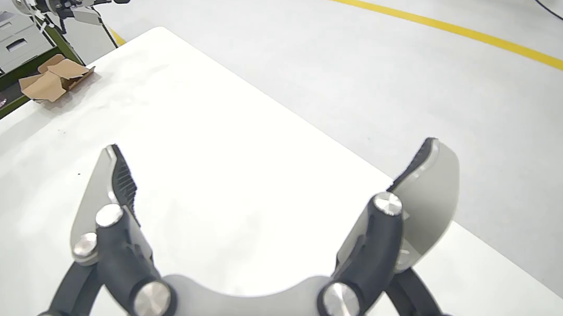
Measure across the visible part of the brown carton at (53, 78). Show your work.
Physical size: about 13.4 cm
Opposite edges: (27, 96), (76, 63)
Size in the image = sqrt((76 - 27)^2 + (96 - 63)^2) = 59 px
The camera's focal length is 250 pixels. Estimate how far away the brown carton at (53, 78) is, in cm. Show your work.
Depth = focal length * physical size / size in the image = 250 * 13.4 / 59 = 56.8 cm
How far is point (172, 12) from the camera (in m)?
2.210
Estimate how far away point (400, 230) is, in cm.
6.9
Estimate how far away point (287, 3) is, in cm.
200.6
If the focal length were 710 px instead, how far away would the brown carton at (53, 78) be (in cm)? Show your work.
Depth = focal length * physical size / size in the image = 710 * 13.4 / 59 = 161.3 cm
